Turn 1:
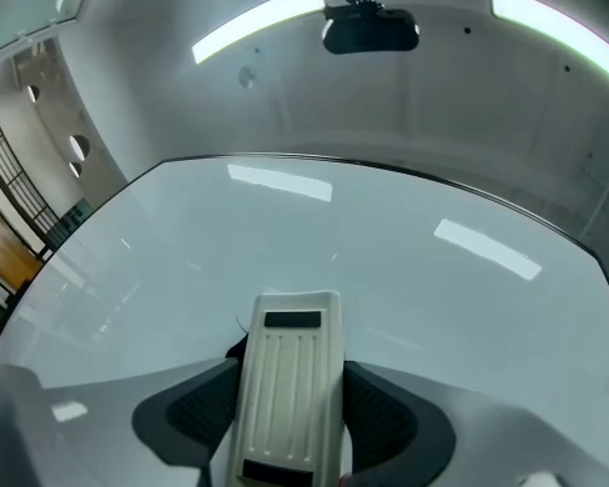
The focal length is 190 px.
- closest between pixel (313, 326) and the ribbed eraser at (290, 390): The ribbed eraser at (290, 390)
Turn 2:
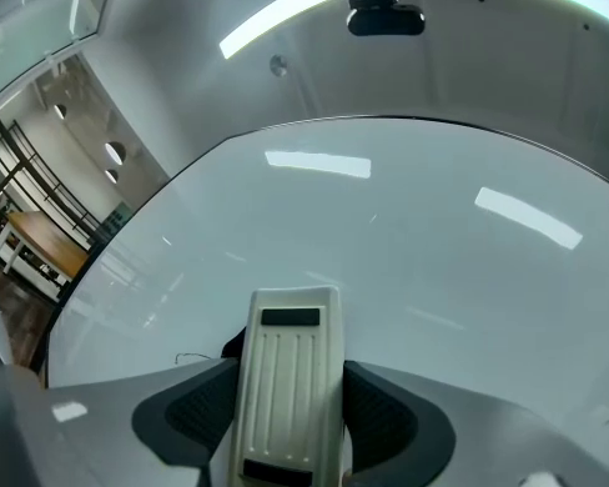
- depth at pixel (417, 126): 32.6 centimetres
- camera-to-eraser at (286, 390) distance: 6.6 centimetres
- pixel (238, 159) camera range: 40.1 centimetres
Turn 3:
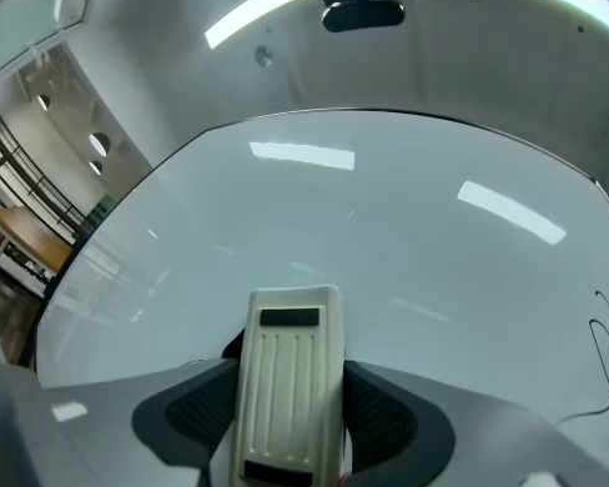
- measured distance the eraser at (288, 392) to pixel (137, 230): 35.5 centimetres
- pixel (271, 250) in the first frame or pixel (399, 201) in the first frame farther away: Pixel (399, 201) in the first frame
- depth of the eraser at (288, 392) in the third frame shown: 6.5 centimetres
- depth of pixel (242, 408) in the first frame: 6.3 centimetres
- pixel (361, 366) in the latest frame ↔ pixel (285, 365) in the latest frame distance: 3.5 centimetres
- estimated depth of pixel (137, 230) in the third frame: 26.0 centimetres
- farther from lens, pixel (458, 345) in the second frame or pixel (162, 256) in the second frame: Pixel (162, 256) in the second frame
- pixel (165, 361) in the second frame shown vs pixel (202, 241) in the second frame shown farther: Pixel (202, 241) in the second frame shown
